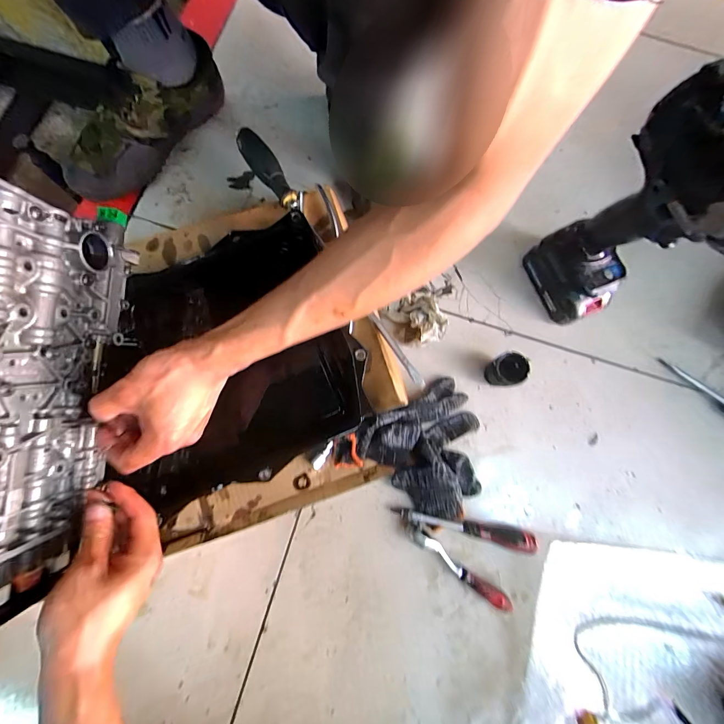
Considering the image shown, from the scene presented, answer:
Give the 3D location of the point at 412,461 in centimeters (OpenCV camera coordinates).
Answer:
(6.0, 11.6, 40.1)

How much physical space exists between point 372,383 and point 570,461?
255 millimetres

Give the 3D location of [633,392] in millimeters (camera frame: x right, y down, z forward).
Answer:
(331, 37, 417)

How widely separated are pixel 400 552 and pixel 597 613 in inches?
8.70

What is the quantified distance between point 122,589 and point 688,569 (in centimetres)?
56.2

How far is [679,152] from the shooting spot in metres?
0.263

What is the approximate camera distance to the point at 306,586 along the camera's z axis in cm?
38.9

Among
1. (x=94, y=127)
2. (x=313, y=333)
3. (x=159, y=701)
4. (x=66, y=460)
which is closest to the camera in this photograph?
(x=313, y=333)

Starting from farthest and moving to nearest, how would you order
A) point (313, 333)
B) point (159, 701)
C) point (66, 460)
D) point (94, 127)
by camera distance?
1. point (94, 127)
2. point (159, 701)
3. point (66, 460)
4. point (313, 333)

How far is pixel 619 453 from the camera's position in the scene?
0.402m

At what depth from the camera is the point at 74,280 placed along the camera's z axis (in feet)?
1.033

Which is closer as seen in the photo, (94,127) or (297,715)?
(297,715)

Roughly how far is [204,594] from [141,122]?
0.572 meters

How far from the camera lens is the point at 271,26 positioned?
51.8 cm

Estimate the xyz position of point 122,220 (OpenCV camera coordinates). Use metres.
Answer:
(-0.252, -0.150, 0.360)

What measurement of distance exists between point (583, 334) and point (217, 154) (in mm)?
618

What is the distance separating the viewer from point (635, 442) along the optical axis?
405mm

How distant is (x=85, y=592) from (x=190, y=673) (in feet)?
0.657

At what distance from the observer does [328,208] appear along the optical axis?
42.3 centimetres

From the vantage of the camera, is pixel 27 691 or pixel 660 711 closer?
pixel 660 711

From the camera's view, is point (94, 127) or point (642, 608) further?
point (94, 127)

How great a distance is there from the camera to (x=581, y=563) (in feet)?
1.229

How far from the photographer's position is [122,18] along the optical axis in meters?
0.354
